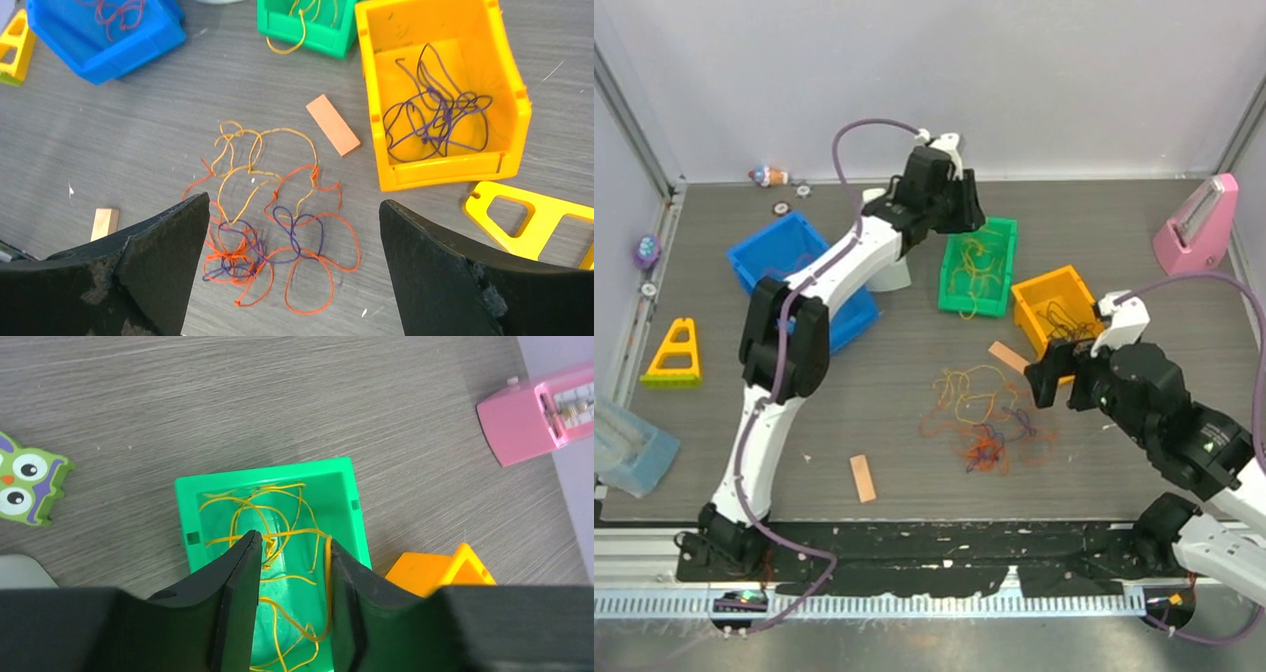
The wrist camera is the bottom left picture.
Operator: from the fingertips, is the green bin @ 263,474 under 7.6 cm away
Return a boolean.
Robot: True
